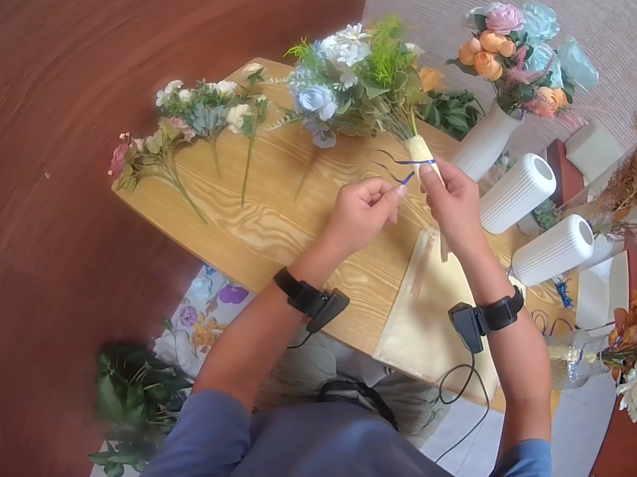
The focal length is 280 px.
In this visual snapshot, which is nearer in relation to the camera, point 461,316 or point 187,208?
point 461,316

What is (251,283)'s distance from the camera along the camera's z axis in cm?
46.5

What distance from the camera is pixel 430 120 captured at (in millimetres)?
1193

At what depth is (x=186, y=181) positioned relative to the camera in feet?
1.780

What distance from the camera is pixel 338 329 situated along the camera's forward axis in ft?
1.463

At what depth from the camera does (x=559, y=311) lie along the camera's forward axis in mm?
489

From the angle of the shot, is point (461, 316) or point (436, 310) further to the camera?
point (436, 310)

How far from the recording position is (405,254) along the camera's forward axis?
516mm

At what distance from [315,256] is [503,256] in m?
0.462

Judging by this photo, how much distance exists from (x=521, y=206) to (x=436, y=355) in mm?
335

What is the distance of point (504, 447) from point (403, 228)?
1.404ft

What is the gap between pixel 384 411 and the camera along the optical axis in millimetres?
509

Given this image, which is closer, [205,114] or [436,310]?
[436,310]

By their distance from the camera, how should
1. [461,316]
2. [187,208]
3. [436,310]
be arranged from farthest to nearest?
[187,208] > [436,310] > [461,316]

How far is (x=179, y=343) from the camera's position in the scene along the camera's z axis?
40.44 inches

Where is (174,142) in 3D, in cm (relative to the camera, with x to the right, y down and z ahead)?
(-32.5, -21.4, 54.1)

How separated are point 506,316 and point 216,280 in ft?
3.678

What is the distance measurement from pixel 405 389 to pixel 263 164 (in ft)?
1.987

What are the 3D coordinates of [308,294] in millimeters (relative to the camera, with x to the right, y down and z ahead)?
(-13, 71, 350)

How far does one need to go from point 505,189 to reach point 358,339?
1.355 feet

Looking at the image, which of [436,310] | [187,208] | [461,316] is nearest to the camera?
[461,316]

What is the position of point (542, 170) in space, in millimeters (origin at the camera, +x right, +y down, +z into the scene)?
(417, -130, 388)

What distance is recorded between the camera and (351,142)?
0.624 metres
